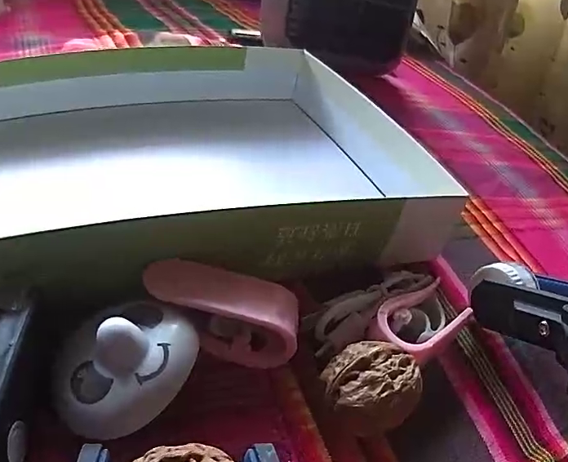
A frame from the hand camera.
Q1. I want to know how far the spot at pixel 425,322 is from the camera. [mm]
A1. 167

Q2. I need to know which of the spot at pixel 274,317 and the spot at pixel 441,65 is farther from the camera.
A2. spot at pixel 441,65

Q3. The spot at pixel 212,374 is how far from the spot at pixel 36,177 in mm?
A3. 121

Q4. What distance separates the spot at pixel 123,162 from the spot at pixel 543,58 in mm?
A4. 854

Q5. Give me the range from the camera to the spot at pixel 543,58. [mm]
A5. 797

